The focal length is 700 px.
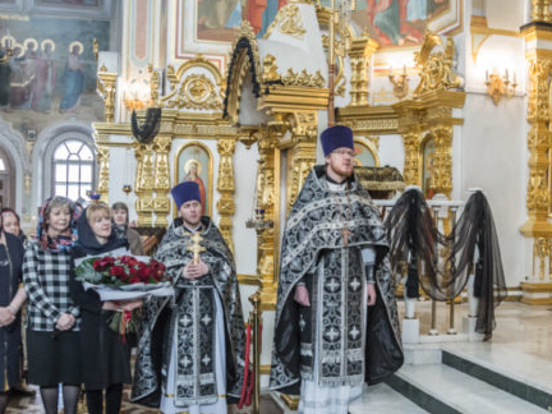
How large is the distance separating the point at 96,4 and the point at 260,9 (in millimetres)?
8254

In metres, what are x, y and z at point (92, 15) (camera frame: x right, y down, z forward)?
(-5.33, -5.59, 20.99)

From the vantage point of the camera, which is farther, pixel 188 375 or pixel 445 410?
pixel 188 375

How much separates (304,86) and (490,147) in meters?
5.10

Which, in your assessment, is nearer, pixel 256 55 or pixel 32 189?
pixel 256 55

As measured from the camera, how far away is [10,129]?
20.3 meters

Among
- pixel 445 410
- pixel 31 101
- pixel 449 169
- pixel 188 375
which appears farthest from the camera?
pixel 31 101

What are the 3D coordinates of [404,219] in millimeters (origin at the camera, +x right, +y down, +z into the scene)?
(1113, 105, 5989)

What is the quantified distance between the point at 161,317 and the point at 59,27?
16979mm

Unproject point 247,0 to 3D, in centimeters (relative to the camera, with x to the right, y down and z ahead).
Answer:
(-59, -435, 1486)

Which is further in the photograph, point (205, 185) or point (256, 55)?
point (205, 185)

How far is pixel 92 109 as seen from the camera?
20.7 m

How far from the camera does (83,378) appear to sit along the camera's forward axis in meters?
5.17

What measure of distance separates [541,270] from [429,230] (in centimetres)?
471

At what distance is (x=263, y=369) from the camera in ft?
22.1

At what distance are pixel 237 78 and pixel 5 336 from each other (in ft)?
10.5

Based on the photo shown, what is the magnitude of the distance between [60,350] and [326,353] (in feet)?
6.31

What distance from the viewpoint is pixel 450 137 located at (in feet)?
33.1

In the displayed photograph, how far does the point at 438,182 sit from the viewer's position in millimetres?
10178

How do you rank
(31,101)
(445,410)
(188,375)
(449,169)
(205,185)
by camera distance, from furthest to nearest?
(31,101) → (205,185) → (449,169) → (188,375) → (445,410)

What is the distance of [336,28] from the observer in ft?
22.9

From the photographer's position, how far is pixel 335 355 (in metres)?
4.98

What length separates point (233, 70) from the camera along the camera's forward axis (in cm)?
704
